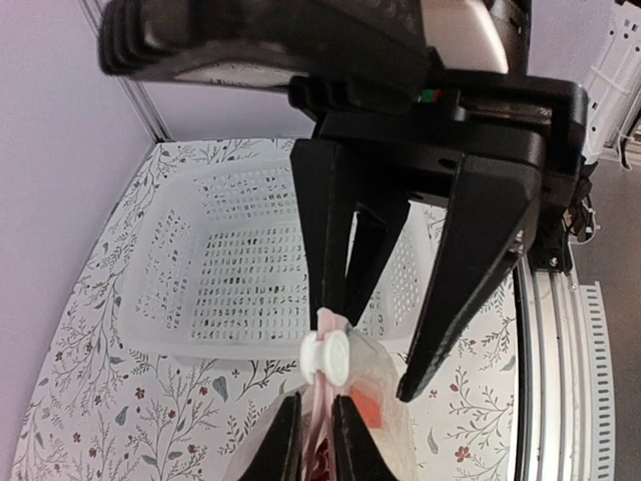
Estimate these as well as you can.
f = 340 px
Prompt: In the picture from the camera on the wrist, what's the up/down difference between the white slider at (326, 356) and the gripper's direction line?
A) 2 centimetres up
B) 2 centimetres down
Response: A

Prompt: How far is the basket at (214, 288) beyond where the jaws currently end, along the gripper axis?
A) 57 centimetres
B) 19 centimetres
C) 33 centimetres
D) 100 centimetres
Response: C

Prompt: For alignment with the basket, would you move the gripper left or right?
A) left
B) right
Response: A

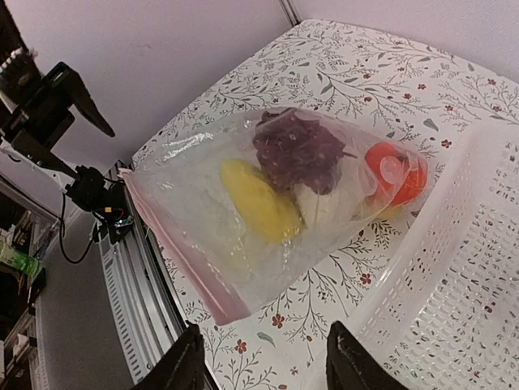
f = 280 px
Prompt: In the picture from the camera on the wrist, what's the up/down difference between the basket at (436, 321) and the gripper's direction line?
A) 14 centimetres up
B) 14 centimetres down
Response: B

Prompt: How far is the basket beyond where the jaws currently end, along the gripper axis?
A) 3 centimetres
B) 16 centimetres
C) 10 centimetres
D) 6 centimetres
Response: C

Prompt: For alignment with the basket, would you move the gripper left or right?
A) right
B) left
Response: A

